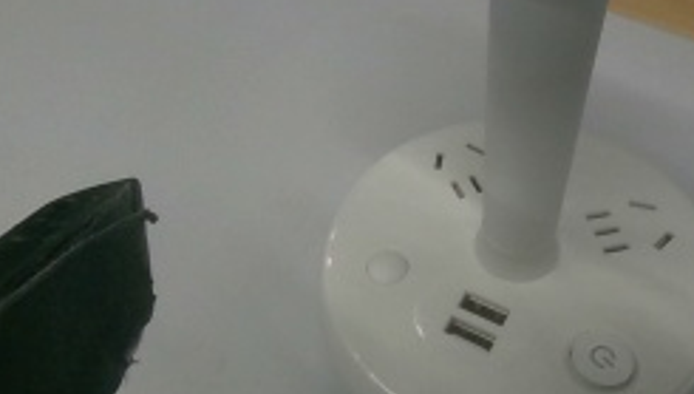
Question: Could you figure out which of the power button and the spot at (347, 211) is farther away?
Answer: the spot at (347, 211)

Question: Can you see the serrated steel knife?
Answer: no

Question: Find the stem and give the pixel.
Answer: (542, 100)

